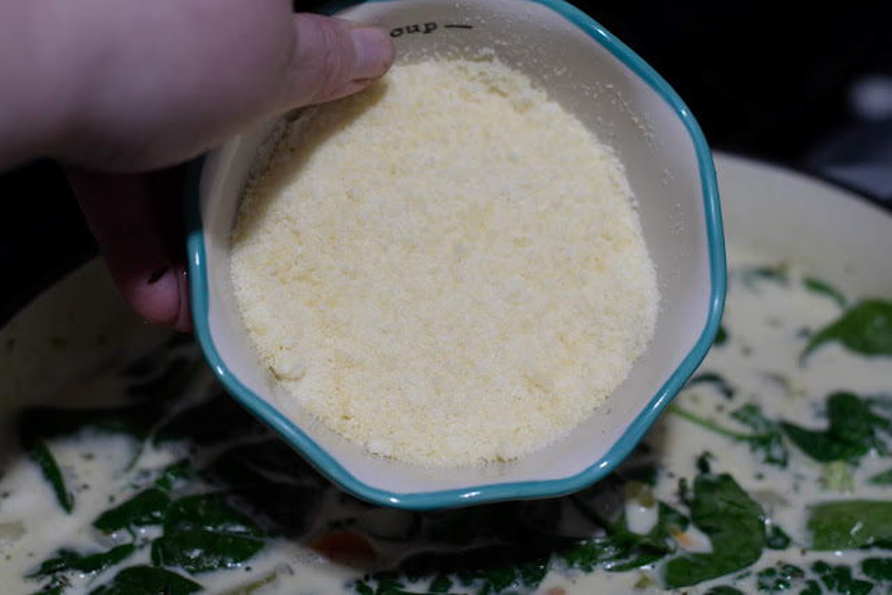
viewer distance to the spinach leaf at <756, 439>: 44 centimeters
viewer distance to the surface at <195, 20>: 30 centimeters
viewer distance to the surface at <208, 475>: 42 centimeters
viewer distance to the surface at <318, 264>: 36 centimeters
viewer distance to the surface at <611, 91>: 37 centimeters
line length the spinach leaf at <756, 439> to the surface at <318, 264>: 16 centimeters
